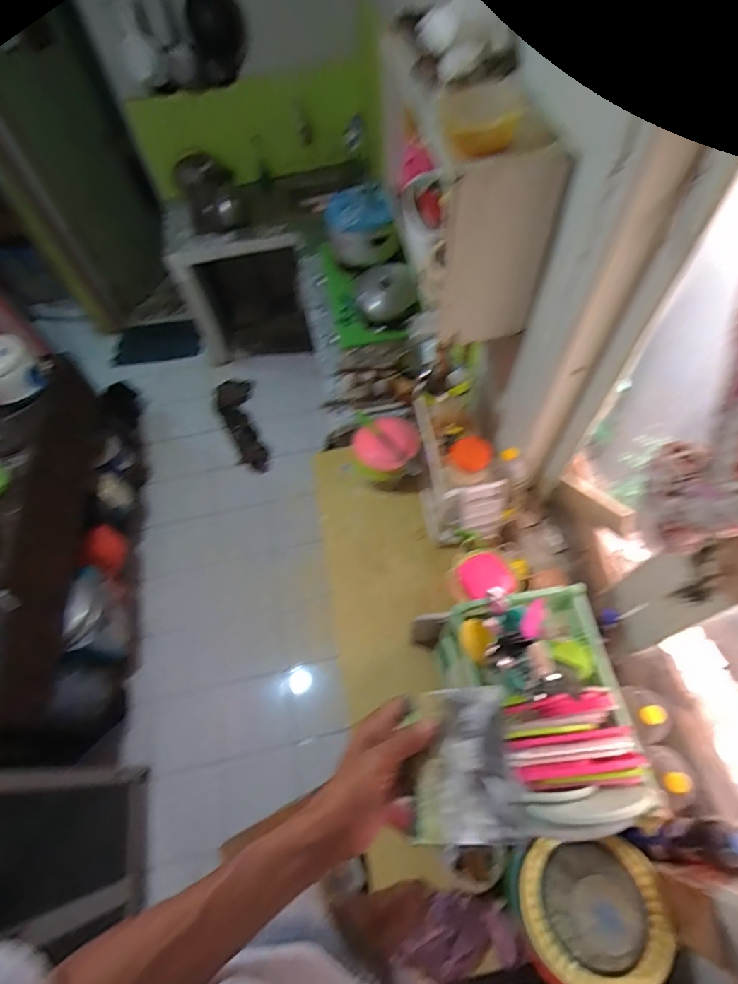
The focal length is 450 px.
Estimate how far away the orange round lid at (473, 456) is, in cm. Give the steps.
Edges: (447, 454), (494, 454)
Real span ≈ 12.4 cm
Span in the image = 494 − 447 = 47 px
Depth = focal length × real span / span in the image = 450 × 12.4 / 47 = 118.7 cm
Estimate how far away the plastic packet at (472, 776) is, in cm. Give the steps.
Edges: (464, 687), (464, 847)
Real span ≈ 14.1 cm
Span in the image = 847 − 687 = 160 px
Depth = focal length × real span / span in the image = 450 × 14.1 / 160 = 39.7 cm
